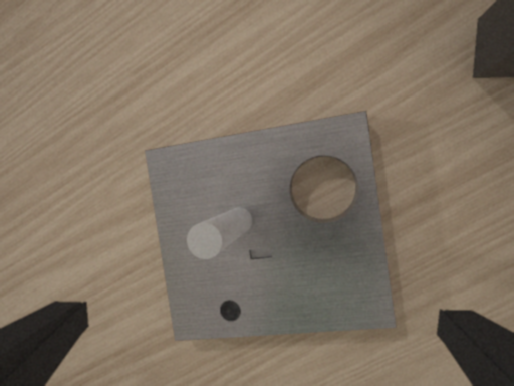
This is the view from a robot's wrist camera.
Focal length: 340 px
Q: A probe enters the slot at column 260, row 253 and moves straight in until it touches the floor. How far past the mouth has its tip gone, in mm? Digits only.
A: 4
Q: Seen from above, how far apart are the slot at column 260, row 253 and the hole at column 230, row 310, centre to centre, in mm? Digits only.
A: 36
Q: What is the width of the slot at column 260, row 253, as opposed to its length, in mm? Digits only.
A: 5
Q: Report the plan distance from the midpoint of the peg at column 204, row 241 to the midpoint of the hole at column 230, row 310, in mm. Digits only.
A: 50
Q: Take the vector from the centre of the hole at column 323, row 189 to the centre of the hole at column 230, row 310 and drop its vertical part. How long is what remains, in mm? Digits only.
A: 83
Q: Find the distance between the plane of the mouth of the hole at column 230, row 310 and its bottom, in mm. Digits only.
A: 14
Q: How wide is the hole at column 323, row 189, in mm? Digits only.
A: 34
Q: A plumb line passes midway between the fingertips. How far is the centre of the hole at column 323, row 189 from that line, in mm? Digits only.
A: 34
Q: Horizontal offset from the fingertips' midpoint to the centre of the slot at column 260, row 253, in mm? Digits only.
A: 16
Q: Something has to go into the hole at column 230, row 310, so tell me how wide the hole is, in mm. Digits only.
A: 12
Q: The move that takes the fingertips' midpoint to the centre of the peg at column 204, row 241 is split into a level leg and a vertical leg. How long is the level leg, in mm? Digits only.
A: 30
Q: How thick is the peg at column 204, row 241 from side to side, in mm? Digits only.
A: 14
